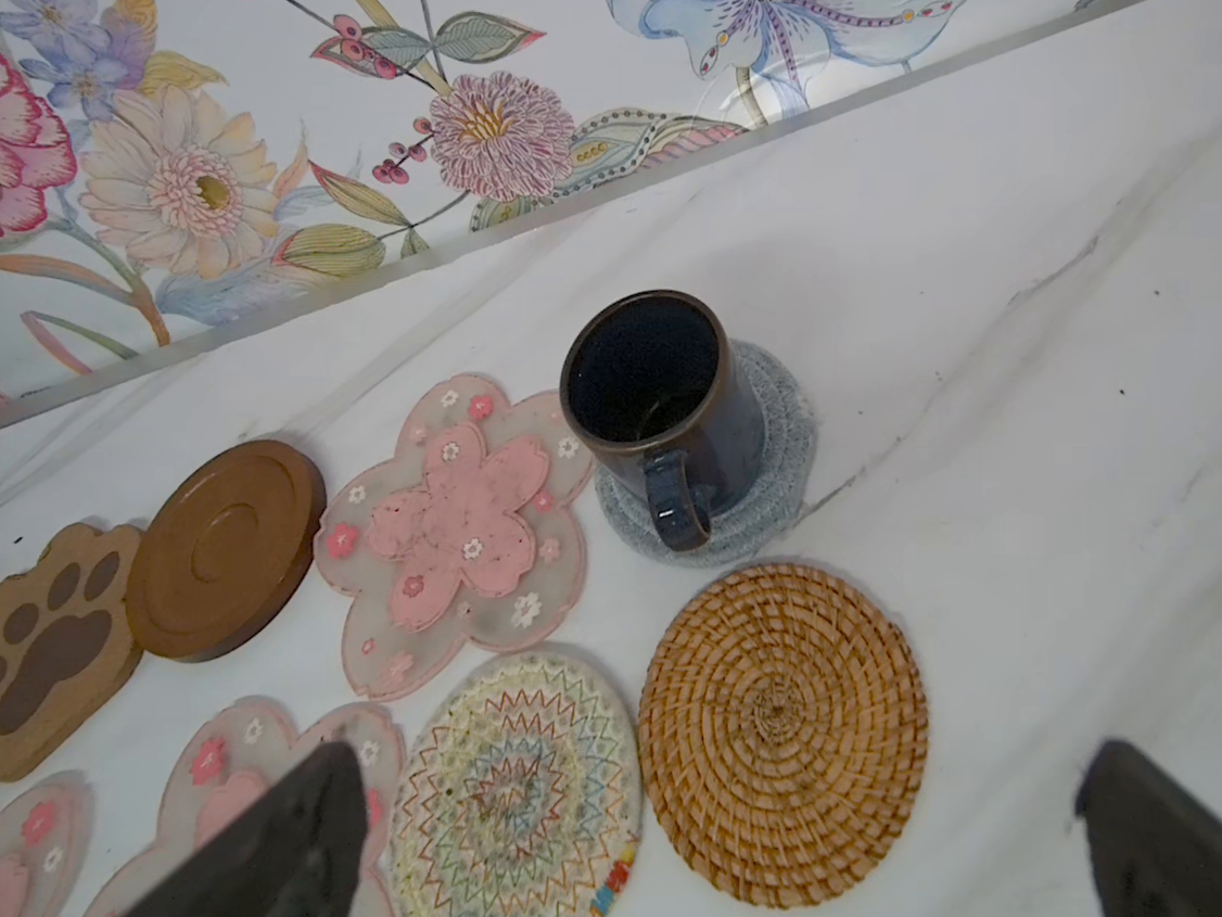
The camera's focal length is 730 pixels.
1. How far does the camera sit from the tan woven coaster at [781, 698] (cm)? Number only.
27.0
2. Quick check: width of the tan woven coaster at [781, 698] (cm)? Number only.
10.6
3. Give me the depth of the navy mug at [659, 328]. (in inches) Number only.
11.3
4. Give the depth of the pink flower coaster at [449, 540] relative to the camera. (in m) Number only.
0.350
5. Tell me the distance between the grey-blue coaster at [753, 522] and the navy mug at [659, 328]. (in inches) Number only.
3.4
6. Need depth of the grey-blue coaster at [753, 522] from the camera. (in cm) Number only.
30.7
